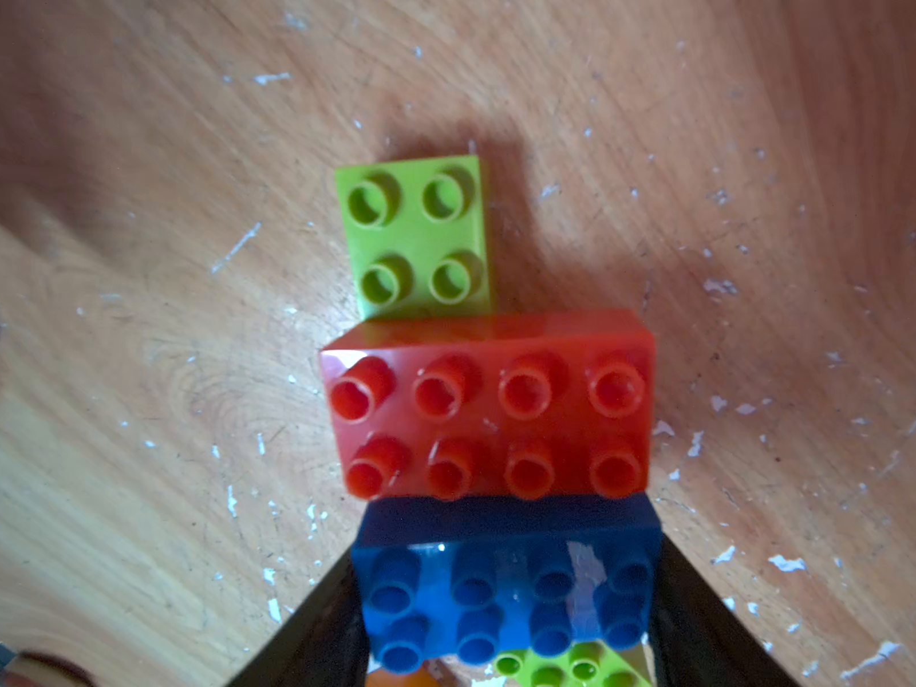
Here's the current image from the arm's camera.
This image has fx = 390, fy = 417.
The side of the gripper that the lime brick near x=412, y=206 is on is the left.
The picture puts the lime brick near x=412, y=206 at a depth of 3.3 inches.
The straight-line distance between the gripper tips and the blue lego brick near x=485, y=576 is 0.9 inches.
